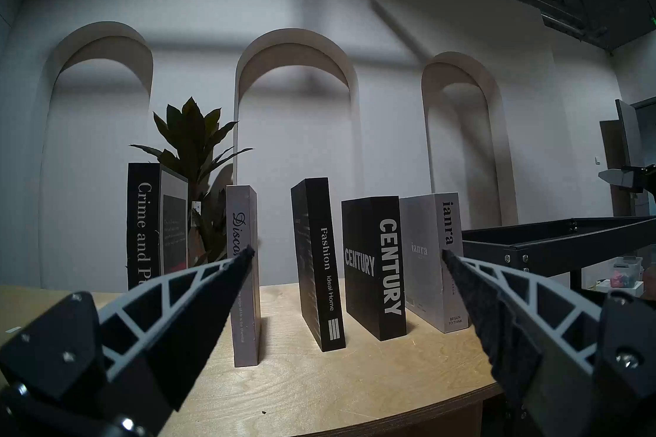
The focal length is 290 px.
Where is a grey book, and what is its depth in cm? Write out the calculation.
Pixel: (240, 197)
Endpoints: (240, 185), (246, 365)
Size in pixels = sqrt((246 - 240)^2 + (365 - 185)^2) = 180 px
Real size ≈ 23.8 cm
Depth = focal length * real size / size in pixels = 290 * 23.8 / 180 = 38.3 cm
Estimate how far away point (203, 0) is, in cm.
169.3
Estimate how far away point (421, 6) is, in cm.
220.1
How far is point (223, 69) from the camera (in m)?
1.673
